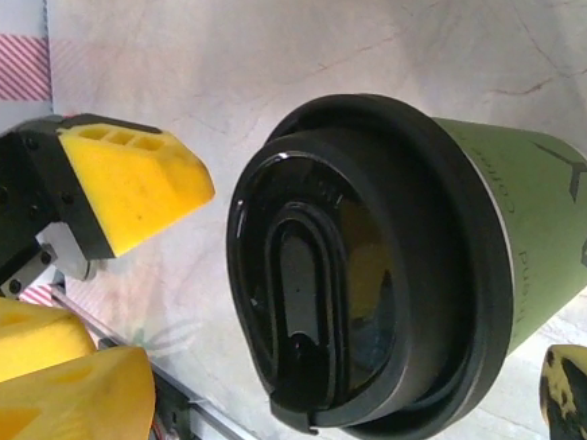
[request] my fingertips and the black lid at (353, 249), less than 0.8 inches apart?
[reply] No
